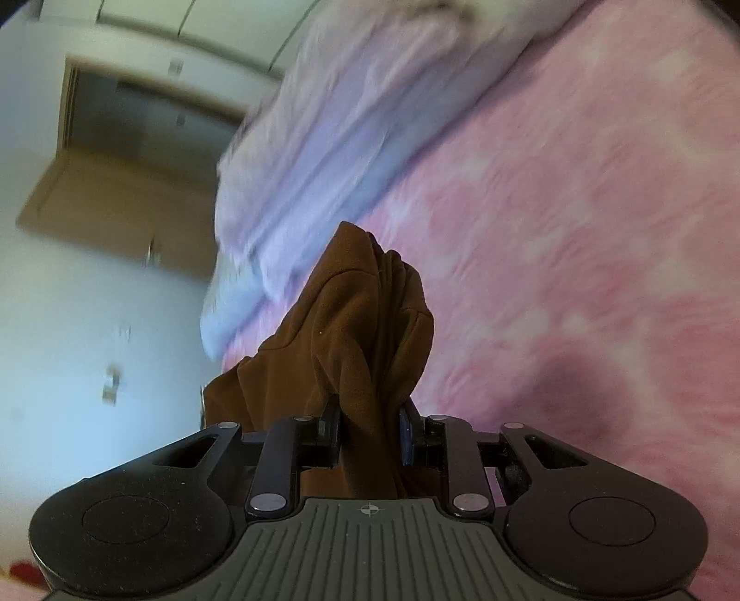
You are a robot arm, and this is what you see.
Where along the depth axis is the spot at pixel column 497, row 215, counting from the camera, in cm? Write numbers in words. forty centimetres
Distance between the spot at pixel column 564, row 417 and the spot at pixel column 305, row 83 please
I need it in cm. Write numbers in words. sixty-three centimetres
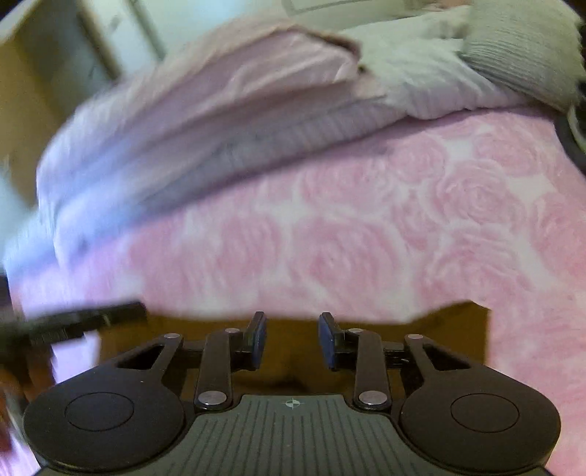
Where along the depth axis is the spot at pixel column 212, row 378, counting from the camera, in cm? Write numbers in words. six centimetres
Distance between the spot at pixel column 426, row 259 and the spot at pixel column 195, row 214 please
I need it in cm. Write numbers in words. thirty-eight centimetres
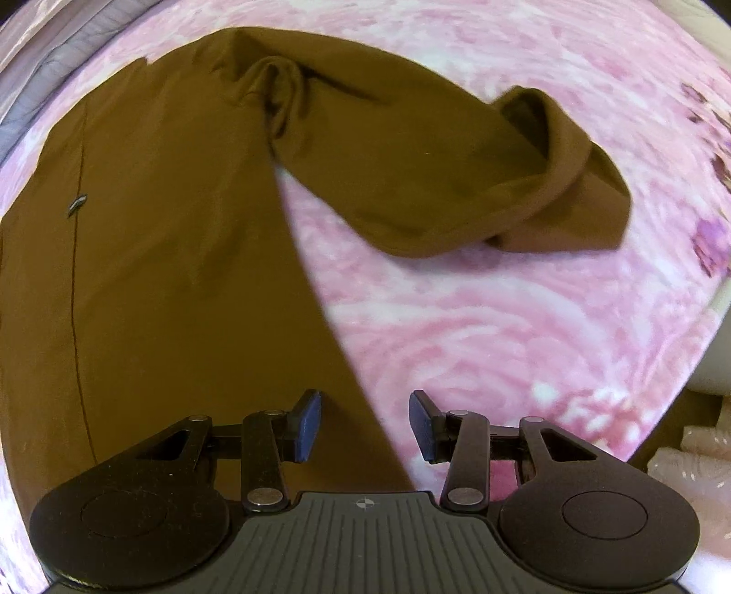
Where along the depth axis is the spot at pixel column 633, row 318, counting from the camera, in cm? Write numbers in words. fifteen centimetres
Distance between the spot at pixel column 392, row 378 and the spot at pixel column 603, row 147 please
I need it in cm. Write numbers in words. twenty-three centimetres
